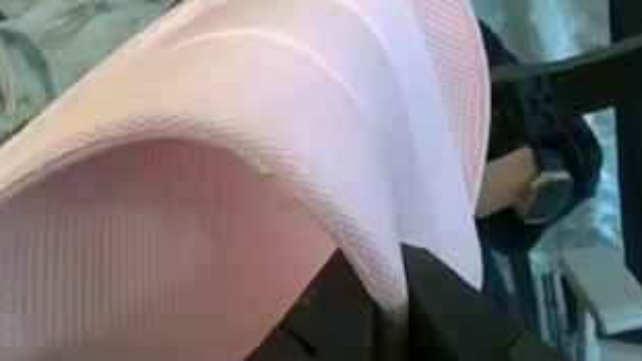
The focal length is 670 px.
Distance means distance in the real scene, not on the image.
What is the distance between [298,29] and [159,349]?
0.071 meters

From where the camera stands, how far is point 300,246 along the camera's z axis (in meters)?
0.135

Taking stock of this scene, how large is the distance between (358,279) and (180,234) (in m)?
0.054

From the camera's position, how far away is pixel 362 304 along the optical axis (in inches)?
3.24

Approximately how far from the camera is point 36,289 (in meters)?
0.119

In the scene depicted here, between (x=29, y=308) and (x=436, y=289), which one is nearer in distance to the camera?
(x=436, y=289)

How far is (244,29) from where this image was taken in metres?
0.118

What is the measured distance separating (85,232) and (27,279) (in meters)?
0.012

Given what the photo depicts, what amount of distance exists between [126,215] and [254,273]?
0.094ft

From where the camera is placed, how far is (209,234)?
0.134 m

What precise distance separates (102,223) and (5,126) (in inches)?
81.71

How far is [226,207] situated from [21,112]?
80.67 inches

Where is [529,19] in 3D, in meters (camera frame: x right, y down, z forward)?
(0.616, -0.477, 1.954)

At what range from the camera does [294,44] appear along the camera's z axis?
11.4cm

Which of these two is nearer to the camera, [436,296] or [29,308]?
[436,296]

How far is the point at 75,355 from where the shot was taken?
0.129m

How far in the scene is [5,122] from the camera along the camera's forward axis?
6.505 ft

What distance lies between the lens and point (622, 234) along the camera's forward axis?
2.042 meters

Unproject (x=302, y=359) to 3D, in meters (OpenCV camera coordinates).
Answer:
(-0.002, 0.018, 0.067)

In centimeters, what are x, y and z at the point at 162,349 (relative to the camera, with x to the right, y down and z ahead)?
(-3.3, 3.5, 13.9)
